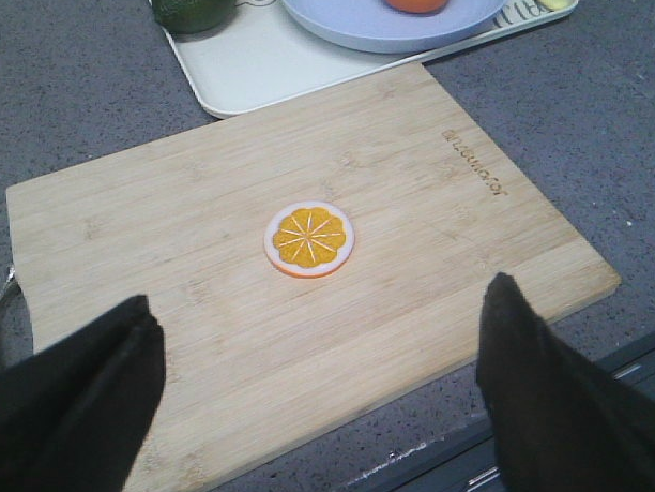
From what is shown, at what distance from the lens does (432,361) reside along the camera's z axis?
291mm

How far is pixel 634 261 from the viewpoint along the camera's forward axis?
1.093 ft

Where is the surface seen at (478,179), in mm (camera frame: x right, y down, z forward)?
(104, -46, 359)

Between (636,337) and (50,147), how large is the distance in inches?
16.70

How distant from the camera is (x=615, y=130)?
1.302ft

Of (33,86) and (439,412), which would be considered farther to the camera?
(33,86)

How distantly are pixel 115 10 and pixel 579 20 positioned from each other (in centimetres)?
45.0

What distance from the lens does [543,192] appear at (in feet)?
1.205

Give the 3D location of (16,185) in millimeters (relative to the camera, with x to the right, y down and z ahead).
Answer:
(-215, -42, 366)

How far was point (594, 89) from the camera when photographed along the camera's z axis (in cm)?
42.5

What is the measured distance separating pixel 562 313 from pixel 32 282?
315 millimetres

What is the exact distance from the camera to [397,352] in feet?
0.963

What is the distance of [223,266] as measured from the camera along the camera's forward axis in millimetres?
326

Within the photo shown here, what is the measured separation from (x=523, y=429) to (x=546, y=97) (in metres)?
0.391

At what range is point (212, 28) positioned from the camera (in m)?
0.487

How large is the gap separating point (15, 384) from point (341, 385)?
8.80 inches

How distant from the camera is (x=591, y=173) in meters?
0.377

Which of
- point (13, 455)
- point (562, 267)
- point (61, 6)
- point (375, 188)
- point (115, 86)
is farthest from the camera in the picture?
point (61, 6)

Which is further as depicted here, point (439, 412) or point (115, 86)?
point (115, 86)

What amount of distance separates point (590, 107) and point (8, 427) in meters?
0.446

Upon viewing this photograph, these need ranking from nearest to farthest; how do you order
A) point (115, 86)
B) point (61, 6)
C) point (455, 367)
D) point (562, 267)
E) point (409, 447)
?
point (409, 447) → point (455, 367) → point (562, 267) → point (115, 86) → point (61, 6)

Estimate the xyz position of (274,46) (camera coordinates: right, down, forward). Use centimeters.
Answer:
(-4.9, -18.3, 47.7)

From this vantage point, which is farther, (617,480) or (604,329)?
(604,329)
